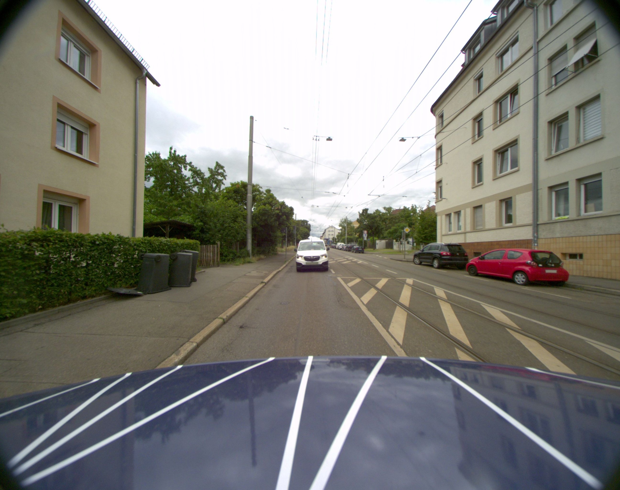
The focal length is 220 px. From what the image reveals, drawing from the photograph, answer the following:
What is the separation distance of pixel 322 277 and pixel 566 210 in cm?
1300

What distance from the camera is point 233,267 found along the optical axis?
42.1ft

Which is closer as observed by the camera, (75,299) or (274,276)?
(75,299)

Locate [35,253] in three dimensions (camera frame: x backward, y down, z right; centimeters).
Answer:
(-369, 9, -467)

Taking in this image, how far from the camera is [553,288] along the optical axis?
8684mm

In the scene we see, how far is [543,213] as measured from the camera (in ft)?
36.8

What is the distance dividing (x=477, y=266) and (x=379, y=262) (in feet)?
30.6

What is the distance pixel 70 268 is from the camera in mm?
4189

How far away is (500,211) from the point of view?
13.8 m

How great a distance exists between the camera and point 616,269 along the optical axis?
27.8 ft

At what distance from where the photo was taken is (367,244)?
55.5 metres

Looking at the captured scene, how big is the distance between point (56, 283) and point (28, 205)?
372cm

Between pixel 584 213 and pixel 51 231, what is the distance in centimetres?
2027

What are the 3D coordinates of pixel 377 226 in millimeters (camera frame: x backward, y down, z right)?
(-46189, -4367, 14146)

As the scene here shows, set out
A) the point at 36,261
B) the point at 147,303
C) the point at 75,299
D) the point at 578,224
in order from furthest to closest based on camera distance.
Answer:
the point at 578,224 → the point at 147,303 → the point at 75,299 → the point at 36,261

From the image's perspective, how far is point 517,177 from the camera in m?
12.6

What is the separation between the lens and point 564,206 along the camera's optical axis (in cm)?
1109

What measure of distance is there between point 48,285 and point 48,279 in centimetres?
26

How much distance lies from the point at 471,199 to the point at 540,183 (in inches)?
197

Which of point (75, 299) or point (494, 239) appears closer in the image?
point (75, 299)

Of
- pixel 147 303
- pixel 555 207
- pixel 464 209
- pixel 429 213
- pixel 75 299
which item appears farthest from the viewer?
pixel 429 213

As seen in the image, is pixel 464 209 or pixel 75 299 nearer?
pixel 75 299

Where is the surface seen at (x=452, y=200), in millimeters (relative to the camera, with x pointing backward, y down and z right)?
(-18482, -4015, 11975)
